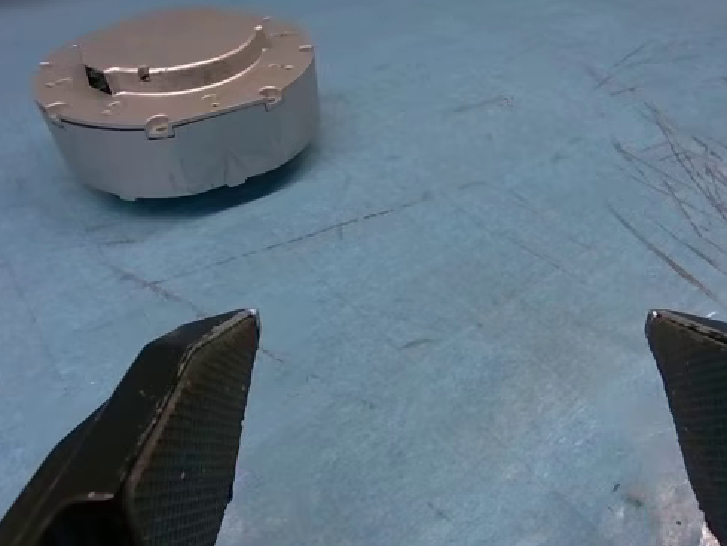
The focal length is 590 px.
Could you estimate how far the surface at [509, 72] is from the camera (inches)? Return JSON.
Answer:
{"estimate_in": 10.7}
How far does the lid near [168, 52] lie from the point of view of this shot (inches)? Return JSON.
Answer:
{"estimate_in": 7.9}
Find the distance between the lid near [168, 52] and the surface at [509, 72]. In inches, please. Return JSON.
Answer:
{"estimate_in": 6.0}
